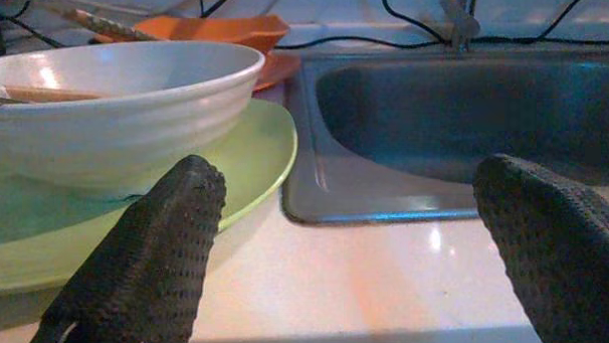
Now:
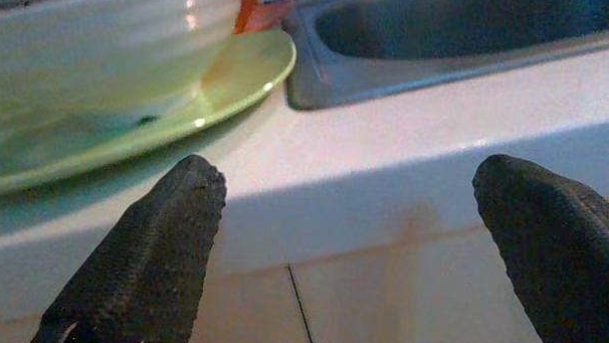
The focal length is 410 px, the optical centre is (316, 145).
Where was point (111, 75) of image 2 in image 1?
[109, 161]
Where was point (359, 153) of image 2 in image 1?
[348, 303]
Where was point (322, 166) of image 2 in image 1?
[309, 311]
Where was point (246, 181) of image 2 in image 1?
[231, 315]
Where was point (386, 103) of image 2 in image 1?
[380, 234]
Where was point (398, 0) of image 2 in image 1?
[399, 73]
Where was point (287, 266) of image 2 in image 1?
out of view
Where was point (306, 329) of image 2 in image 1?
out of view
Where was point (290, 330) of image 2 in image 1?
out of view
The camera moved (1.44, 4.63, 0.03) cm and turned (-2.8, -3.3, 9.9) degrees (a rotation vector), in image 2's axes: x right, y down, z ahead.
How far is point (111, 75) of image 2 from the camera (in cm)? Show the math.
In image 1: (109, 161)
Lens distortion: small
Corrected for the turn = (109, 161) rotated by (2.8, 3.3, -9.9) degrees = (142, 173)
Disparity in y = 173 - 75 = 98 px
Pixels from centre = 173 - 145 = 28 px
Depth = (focal length × move down - pixels from centre × move ahead) / disparity = (410 × 4.63 - 28 × 0.03) / 98 = (1898.3 - 0.84) / 98 = 1897.46 / 98 = 19.4 cm
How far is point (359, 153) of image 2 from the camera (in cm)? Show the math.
In image 1: (348, 303)
Lens distortion: small
Corrected for the turn = (348, 303) rotated by (2.8, 3.3, -9.9) degrees = (396, 272)
Disparity in y = 272 - 153 = 119 px
Pixels from centre = 272 - 145 = 127 px
Depth = (focal length × move down - pixels from centre × move ahead) / disparity = (410 × 4.63 - 127 × 0.03) / 119 = (1898.3 - 3.81) / 119 = 1894.49 / 119 = 15.9 cm
